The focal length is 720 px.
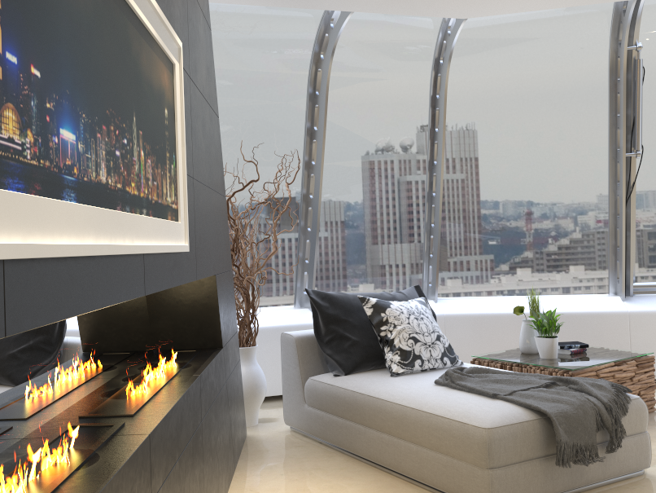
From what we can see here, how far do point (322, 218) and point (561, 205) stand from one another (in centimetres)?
217

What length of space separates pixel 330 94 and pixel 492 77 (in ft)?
4.82

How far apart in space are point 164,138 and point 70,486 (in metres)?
1.20

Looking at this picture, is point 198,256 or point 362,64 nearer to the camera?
point 198,256

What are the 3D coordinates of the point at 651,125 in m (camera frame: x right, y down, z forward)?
(2.78, -1.04, 6.31)

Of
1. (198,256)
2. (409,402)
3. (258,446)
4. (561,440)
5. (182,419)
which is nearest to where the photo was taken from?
(182,419)

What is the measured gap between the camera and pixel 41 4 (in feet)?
4.28

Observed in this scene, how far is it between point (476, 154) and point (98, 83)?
211 inches

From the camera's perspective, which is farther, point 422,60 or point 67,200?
point 422,60

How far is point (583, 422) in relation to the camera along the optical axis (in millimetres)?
3609

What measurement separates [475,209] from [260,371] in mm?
2729

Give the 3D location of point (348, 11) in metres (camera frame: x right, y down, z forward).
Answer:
(0.14, -1.63, 4.96)

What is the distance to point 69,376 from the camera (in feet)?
8.23

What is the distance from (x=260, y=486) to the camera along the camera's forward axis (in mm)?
3940

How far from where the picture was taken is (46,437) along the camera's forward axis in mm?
1717

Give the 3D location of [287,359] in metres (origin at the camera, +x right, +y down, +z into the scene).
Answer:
(-0.28, 0.79, 5.04)

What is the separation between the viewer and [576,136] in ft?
21.2

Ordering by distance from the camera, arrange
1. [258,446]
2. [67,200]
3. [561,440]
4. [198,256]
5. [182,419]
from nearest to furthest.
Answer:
[67,200] → [182,419] → [198,256] → [561,440] → [258,446]

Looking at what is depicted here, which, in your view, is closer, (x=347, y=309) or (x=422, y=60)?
(x=347, y=309)

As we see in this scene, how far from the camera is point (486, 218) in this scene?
6806mm

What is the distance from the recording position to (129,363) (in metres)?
2.72

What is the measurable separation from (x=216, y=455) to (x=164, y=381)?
751 millimetres

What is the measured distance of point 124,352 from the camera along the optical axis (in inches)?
128
